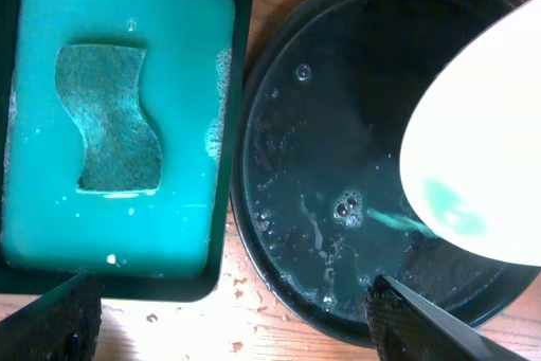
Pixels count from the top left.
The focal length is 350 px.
### Suppose you trimmed away the left half of the picture. Would most of the green sponge remain?
A. yes
B. no
B

### Suppose a sheet of paper hides the photo's left half. Would most of the green sponge be hidden?
A. yes
B. no
A

